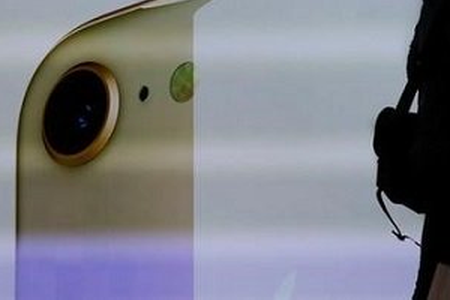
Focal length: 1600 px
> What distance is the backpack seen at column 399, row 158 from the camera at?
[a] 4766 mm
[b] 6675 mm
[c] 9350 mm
a
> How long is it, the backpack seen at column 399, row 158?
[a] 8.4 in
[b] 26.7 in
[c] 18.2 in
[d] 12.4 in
c
